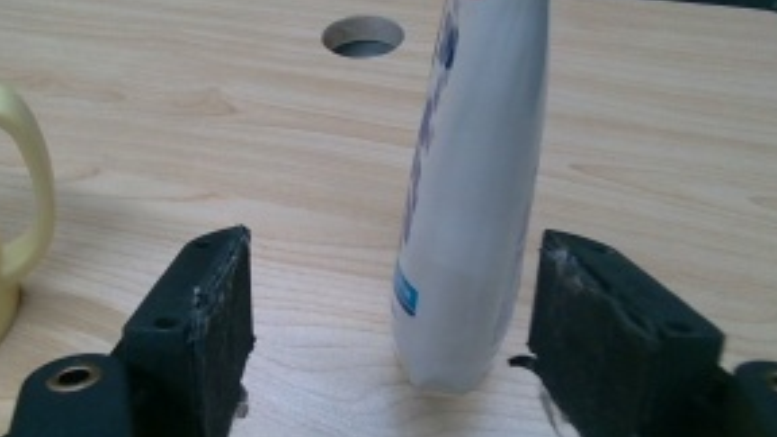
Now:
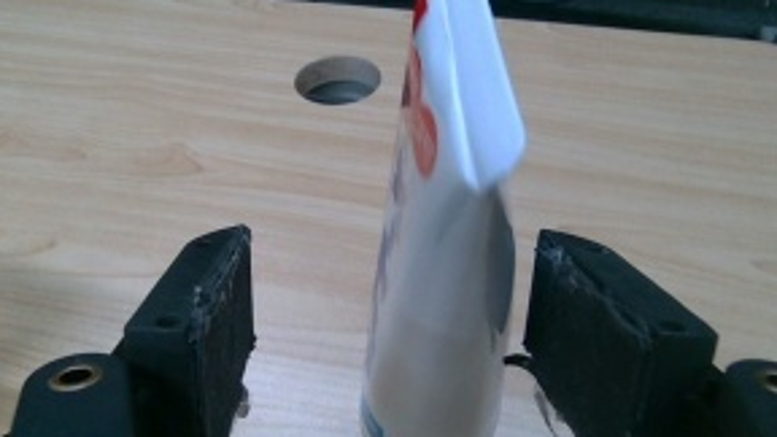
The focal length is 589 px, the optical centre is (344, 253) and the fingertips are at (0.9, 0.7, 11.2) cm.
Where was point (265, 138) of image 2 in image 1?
[295, 86]
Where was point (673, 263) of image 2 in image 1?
[674, 197]
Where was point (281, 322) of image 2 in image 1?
[313, 240]
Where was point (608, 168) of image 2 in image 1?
[618, 116]
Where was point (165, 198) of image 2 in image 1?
[201, 134]
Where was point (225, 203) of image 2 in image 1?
[257, 140]
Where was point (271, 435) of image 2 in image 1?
[306, 332]
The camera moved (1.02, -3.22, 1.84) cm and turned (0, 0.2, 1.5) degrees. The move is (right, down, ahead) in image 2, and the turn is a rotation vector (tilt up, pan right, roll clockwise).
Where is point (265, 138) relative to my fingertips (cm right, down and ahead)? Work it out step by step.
Same point in image 1: (295, 86)
Lens distortion: small
Corrected for the turn = (295, 86) rotated by (0, -0.2, -1.5) degrees = (289, 87)
Disparity in y = 87 − 138 = -51 px
Pixels from centre = 87 − 253 = -166 px
Depth = (focal length × move down − pixels from centre × move ahead) ÷ disparity = (589 × (-3.22) − (-166) × 1.84) ÷ (-51) = (-1896.58 − (-305.44)) ÷ (-51) = -1591.14 ÷ (-51) = 31.2 cm
Right of the camera = (x − centre x) × depth ÷ focal length = (265 − 344) × 31.2 ÷ 589 = -4.2 cm
Down from the camera = (y − centre y) × depth ÷ focal length = (138 − 253) × 31.2 ÷ 589 = -6.1 cm
From the fingertips = (right, down, depth) − fingertips = (-4.2, -6.1, 31.2) − (0.9, 0.7, 11.2) = (-5.1, -6.8, 20.0) cm
Is that point where the fingertips would close? no
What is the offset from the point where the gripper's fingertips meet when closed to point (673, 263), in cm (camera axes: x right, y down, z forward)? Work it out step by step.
Same point in image 1: (674, 197)
Lens distortion: small
Corrected for the turn = (674, 197) rotated by (0, -0.2, -1.5) degrees = (670, 189)
Disparity in y = 189 − 263 = -74 px
Pixels from centre = 189 − 253 = -64 px
Depth = (focal length × move down − pixels from centre × move ahead) ÷ disparity = (589 × (-3.22) − (-64) × 1.84) ÷ (-74) = (-1896.58 − (-117.76)) ÷ (-74) = -1778.82 ÷ (-74) = 24.0 cm
Right of the camera = (x − centre x) × depth ÷ focal length = (673 − 344) × 24.0 ÷ 589 = 13.4 cm
Down from the camera = (y − centre y) × depth ÷ focal length = (263 − 253) × 24.0 ÷ 589 = 0.4 cm
From the fingertips = (right, down, depth) − fingertips = (13.4, 0.4, 24.0) − (0.9, 0.7, 11.2) = (12.5, -0.3, 12.8) cm
Is that point where the fingertips would close? no
